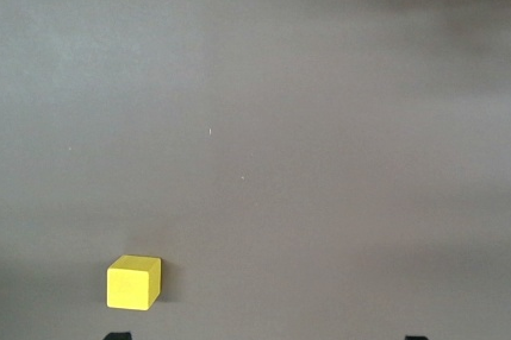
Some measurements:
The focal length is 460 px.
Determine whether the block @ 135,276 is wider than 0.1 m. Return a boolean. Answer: False
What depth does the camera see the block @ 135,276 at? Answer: 53.3 cm
